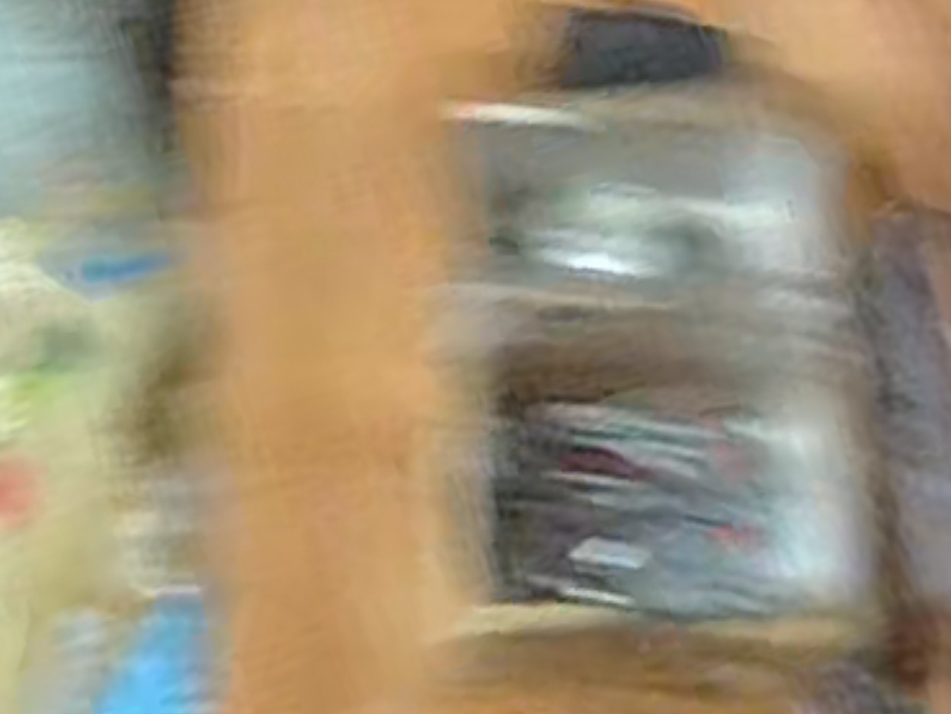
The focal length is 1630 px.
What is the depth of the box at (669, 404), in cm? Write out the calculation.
Opposite edges: (669, 85), (669, 636)
Actual size ≈ 22.3 cm
Size in pixels = 636 − 85 = 551 px
Depth = focal length × actual size / size in pixels = 1630 × 22.3 / 551 = 66.0 cm
